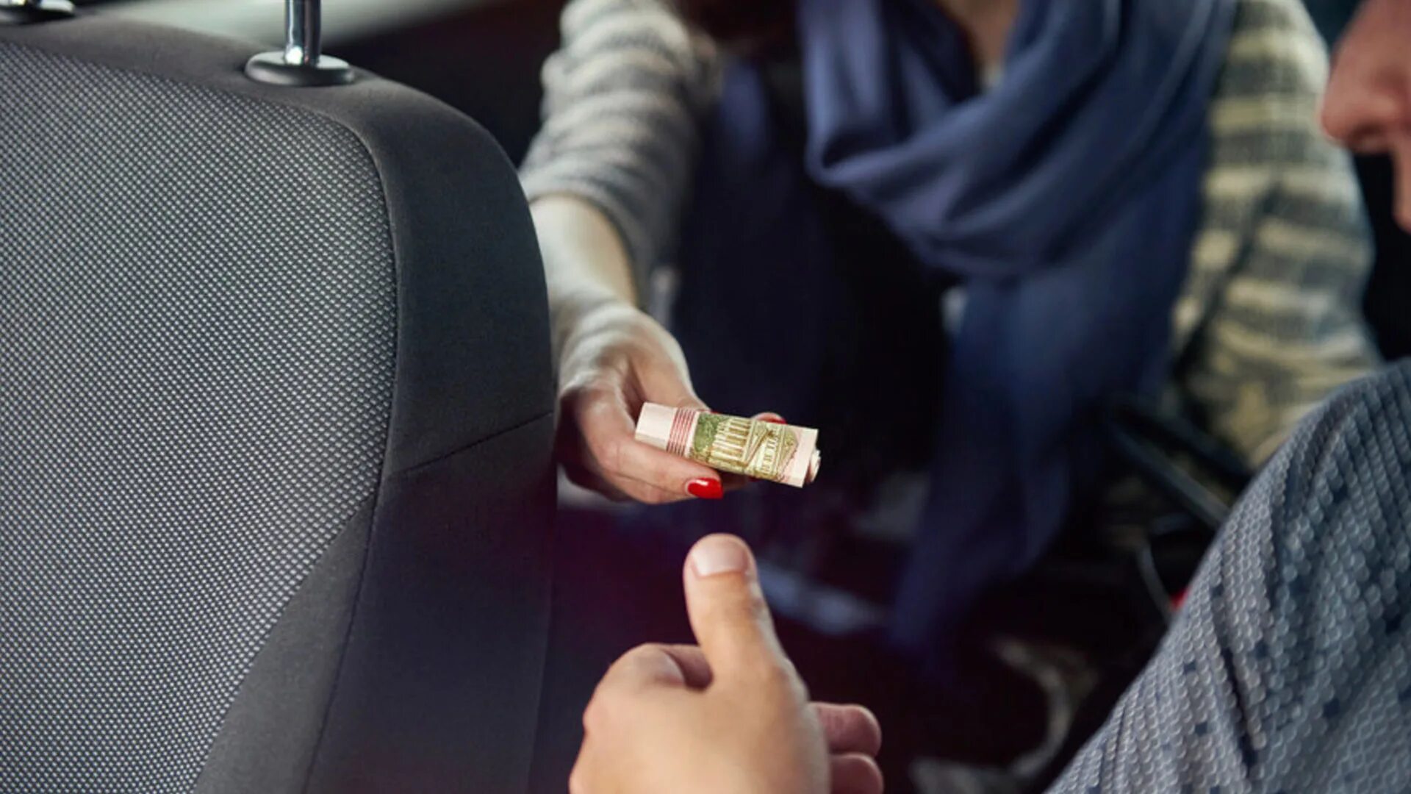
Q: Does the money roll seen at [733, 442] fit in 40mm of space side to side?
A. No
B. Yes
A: B. Yes
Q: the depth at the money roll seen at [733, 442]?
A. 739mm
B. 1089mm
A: A. 739mm
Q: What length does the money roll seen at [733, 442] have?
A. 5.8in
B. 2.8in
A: B. 2.8in
